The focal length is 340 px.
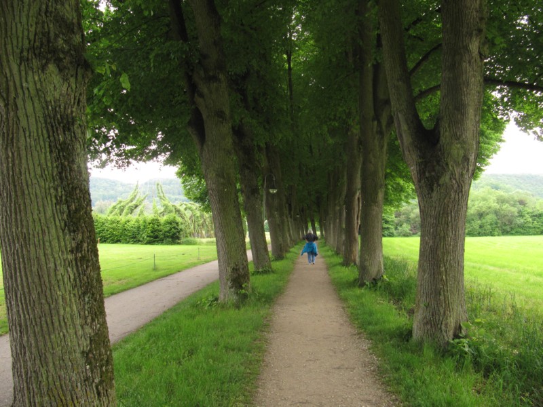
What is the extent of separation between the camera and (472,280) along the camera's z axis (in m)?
13.4

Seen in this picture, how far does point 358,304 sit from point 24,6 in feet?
24.9

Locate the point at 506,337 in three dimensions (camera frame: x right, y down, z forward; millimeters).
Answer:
(3593, 2054, 5266)

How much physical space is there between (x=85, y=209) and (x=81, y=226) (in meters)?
0.13

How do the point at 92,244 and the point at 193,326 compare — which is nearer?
the point at 92,244

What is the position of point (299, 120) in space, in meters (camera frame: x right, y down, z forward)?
(1.44, -4.26, 17.62)

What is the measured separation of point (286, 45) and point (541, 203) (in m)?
89.4

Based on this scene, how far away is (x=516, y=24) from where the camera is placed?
305 inches

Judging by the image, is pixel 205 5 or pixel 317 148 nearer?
pixel 205 5

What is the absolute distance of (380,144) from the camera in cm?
983

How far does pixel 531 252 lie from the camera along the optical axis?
2997 cm

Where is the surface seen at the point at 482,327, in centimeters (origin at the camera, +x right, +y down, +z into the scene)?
(323, 191, 527)

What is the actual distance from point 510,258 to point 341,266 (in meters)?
19.6

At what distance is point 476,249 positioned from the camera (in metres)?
33.1

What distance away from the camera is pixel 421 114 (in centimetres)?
1258

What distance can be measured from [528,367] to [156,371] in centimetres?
450

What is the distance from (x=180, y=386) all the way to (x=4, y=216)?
2579 mm

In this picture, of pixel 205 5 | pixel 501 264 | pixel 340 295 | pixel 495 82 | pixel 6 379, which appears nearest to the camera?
pixel 6 379

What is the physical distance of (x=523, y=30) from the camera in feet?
24.8

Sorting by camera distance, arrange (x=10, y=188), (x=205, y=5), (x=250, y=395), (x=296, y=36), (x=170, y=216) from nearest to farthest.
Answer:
1. (x=10, y=188)
2. (x=250, y=395)
3. (x=205, y=5)
4. (x=296, y=36)
5. (x=170, y=216)

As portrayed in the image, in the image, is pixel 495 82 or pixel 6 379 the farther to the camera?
pixel 495 82

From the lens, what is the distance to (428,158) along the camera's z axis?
194 inches

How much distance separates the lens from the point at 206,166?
8070 millimetres
